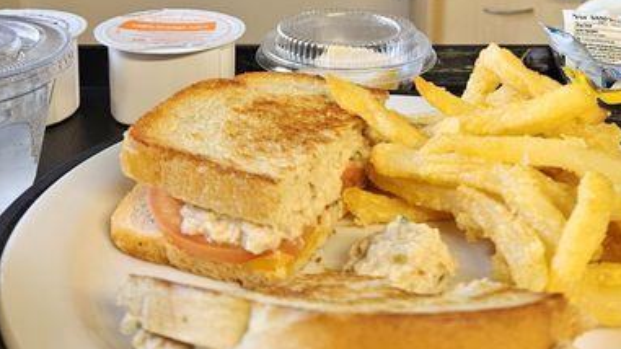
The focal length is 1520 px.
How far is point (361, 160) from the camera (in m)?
0.587
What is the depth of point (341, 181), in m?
0.572
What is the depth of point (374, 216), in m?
0.554
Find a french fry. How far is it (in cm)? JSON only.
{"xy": [541, 154], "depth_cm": 52.1}
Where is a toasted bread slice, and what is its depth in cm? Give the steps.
Pixel: (357, 325)
Opposite edges: (123, 305), (576, 335)
Apparent size = sqrt((576 - 123)**2 + (335 - 305)**2) = 454 px
Actual size ~ 12.1 cm
Distance from the camera = focal length * actual size / apparent size = 1520 * 12.1 / 454 = 40.5 cm
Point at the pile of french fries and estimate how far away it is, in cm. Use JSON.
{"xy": [537, 188], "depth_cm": 50.9}
